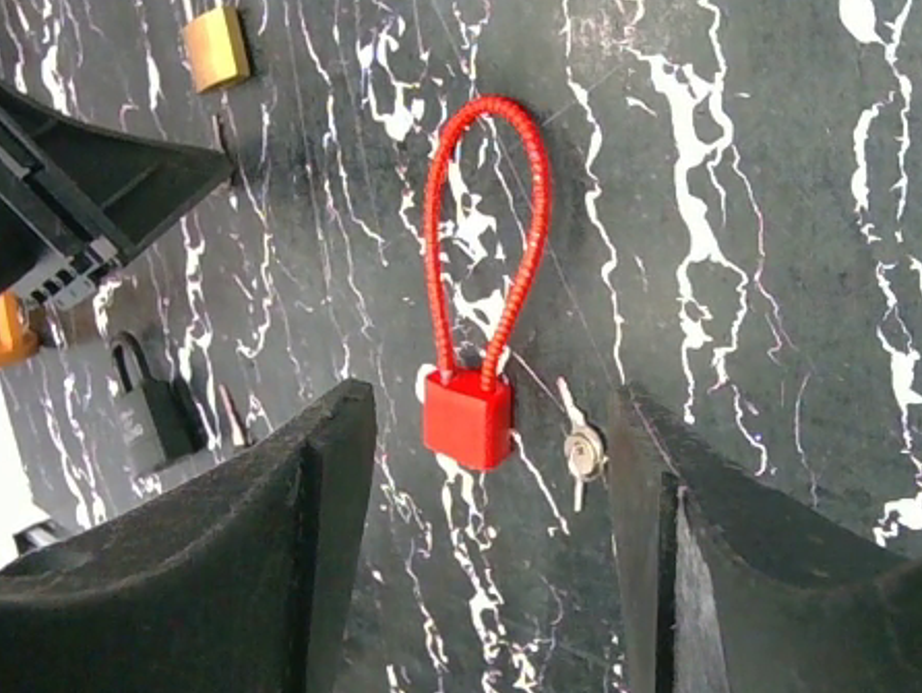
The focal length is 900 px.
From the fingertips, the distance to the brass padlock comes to 31.3 centimeters.
